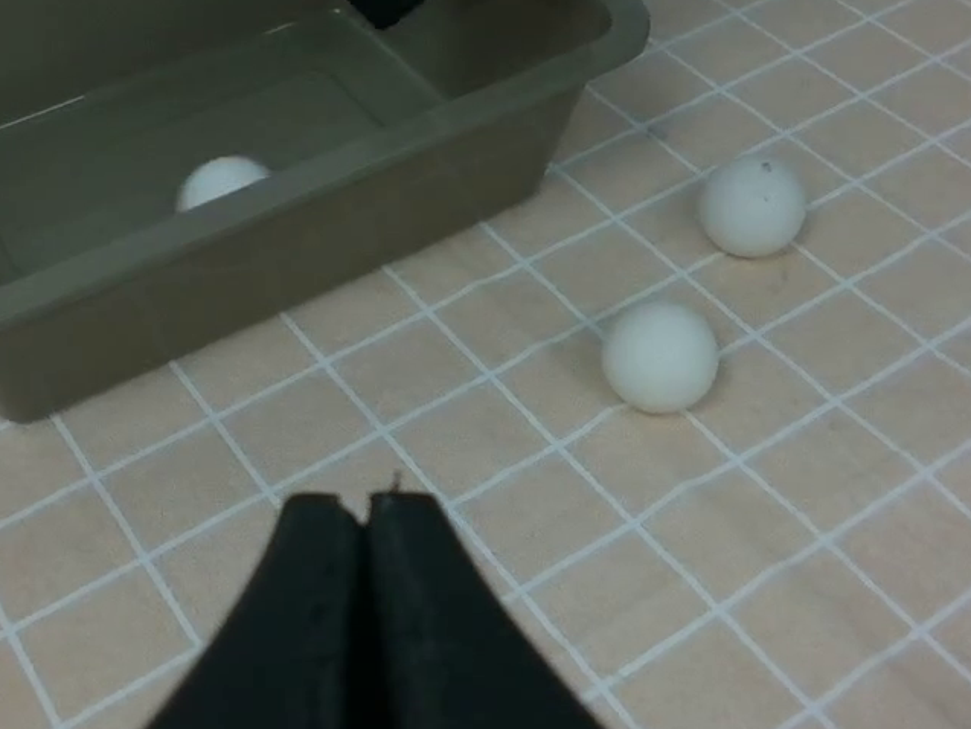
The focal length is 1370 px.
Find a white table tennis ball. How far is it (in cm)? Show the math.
Pixel: (662, 348)
Edge pixels: (602, 357), (717, 357)
Apparent size = 717 − 602 = 115 px
True size ≈ 4.0 cm
Depth = focal length × true size / apparent size = 1370 × 4.0 / 115 = 47.7 cm
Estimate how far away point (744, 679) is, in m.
0.427
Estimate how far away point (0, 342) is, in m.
0.445
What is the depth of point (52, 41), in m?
0.617
